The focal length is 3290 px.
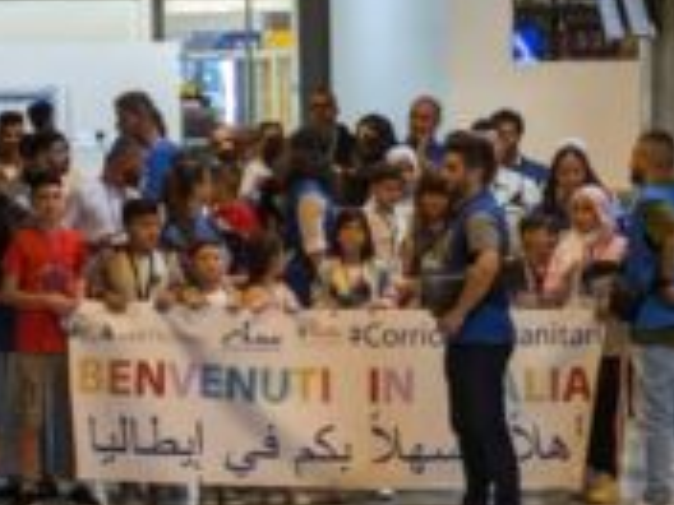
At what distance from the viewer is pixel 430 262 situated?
1400 centimetres

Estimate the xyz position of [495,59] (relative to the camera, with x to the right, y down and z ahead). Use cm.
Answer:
(126, -153, 2603)

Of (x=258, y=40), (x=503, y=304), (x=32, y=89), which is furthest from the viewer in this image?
(x=258, y=40)

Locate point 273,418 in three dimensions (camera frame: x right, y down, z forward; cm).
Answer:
(-28, 75, 1479)

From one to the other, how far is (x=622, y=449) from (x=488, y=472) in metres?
2.42

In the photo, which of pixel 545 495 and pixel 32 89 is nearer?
pixel 545 495

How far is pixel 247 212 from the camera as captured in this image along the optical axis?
15.9 m

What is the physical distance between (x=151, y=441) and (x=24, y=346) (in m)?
0.71

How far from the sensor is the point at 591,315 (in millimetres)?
14796

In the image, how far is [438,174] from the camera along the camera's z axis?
14.2 m

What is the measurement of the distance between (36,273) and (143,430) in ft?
2.82

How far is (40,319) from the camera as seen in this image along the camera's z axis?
14.7m

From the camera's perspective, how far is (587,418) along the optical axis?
1481 centimetres

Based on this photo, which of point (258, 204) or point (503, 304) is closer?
point (503, 304)

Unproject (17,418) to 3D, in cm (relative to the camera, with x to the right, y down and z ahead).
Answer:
(-143, 74, 1481)

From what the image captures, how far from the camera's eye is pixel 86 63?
30.6 metres

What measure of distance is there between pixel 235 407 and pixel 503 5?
460 inches

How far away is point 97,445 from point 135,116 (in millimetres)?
2392

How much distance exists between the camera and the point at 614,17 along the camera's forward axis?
21.0m

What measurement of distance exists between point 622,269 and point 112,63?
16721mm

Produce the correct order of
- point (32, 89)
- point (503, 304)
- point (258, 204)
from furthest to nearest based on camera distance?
point (32, 89) > point (258, 204) > point (503, 304)

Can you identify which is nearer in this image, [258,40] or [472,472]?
[472,472]

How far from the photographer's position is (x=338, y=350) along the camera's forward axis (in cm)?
1473
